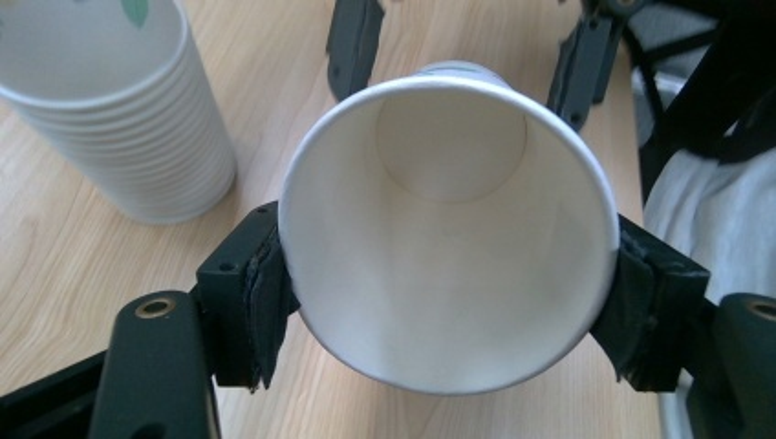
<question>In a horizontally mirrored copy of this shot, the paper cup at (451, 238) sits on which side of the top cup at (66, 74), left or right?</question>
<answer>left</answer>
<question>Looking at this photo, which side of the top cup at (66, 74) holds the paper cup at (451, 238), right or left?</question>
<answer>right</answer>
